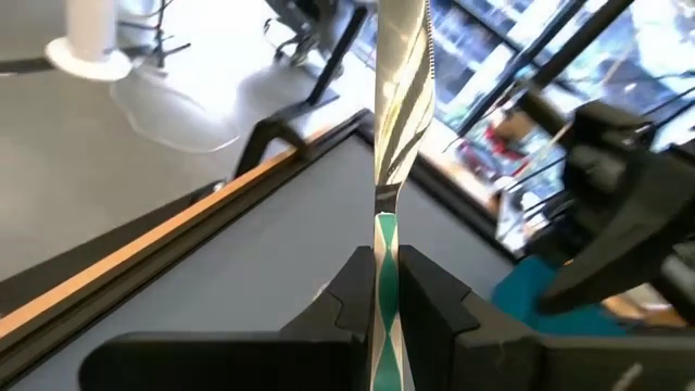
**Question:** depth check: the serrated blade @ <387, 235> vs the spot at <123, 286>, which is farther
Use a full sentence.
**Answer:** Between the serrated blade @ <387, 235> and the spot at <123, 286>, the object deeper in the scene is the spot at <123, 286>.

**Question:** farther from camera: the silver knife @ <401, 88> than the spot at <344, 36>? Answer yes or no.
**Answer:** no

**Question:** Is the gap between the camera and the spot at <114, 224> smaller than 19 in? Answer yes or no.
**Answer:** no

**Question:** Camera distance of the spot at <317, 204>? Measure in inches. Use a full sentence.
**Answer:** Relative to the camera, the spot at <317, 204> sits at a depth of 16.3 in.

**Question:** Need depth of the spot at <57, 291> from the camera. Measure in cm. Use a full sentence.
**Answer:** The spot at <57, 291> appears at a camera distance of 21.6 cm.

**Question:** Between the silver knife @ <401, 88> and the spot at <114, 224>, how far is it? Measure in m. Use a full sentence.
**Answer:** The spot at <114, 224> and the silver knife @ <401, 88> sit about 1.309 m from each other.

